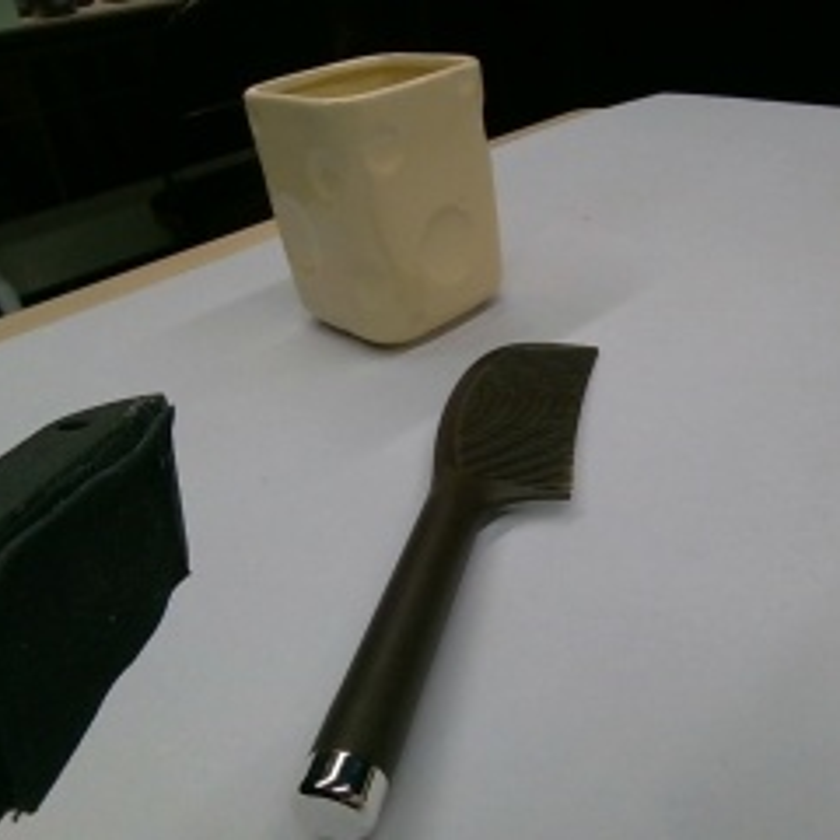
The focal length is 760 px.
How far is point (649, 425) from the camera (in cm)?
28.2
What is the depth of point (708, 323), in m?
0.342
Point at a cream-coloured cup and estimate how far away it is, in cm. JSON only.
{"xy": [369, 124], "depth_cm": 28.8}
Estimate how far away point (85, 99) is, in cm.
166.2
